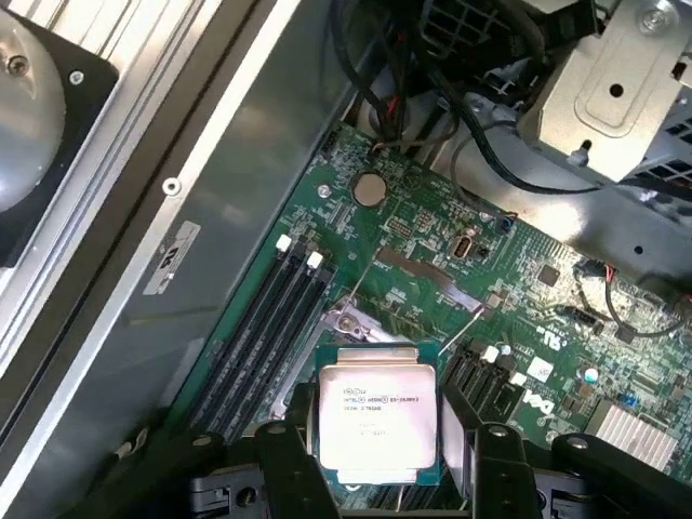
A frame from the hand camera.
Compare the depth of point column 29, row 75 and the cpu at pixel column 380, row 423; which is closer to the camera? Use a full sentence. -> Between point column 29, row 75 and the cpu at pixel column 380, row 423, the one more in the foreground is the cpu at pixel column 380, row 423.
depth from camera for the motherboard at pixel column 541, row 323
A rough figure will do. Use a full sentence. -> In camera coordinates, the motherboard at pixel column 541, row 323 has a depth of 26 centimetres.
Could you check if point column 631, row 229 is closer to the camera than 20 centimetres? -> nope
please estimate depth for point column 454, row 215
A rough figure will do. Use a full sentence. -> The depth at point column 454, row 215 is 26 centimetres.
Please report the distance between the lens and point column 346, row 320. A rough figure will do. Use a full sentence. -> From where the picture was taken, point column 346, row 320 is about 26 centimetres away.
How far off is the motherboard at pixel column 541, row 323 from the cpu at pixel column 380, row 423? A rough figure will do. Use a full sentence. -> The straight-line distance between the cpu at pixel column 380, row 423 and the motherboard at pixel column 541, row 323 is 16 centimetres.
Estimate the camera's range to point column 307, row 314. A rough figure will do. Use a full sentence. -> From the viewpoint of this photo, point column 307, row 314 is 26 centimetres away.
